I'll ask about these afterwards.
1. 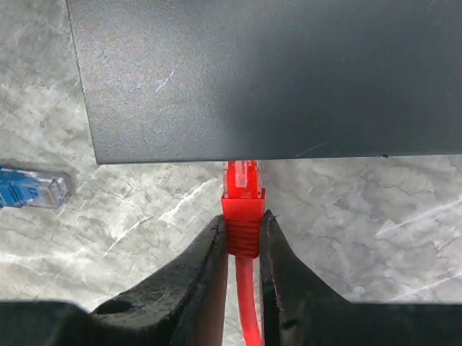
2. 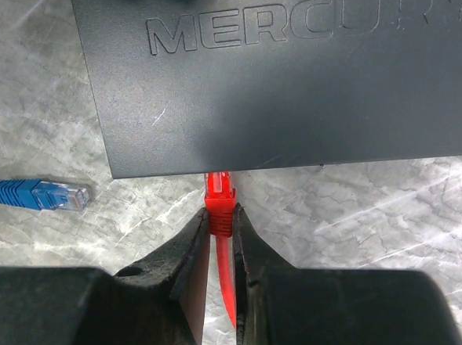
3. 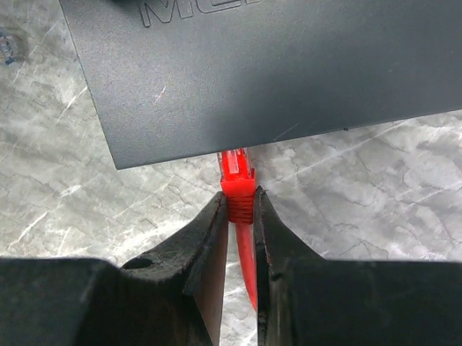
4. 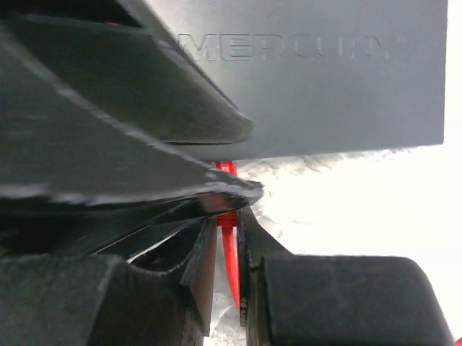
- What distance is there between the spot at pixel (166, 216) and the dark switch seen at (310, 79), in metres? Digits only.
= 0.10
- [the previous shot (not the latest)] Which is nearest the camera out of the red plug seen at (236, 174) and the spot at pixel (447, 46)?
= spot at pixel (447, 46)
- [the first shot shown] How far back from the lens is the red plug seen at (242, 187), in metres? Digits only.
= 0.14
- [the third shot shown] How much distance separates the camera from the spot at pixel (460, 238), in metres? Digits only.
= 0.15
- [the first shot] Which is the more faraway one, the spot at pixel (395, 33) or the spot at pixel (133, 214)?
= spot at pixel (133, 214)
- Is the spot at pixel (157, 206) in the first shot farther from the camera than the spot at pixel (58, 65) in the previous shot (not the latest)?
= Yes.
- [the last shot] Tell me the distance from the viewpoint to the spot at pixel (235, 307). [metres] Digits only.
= 0.16
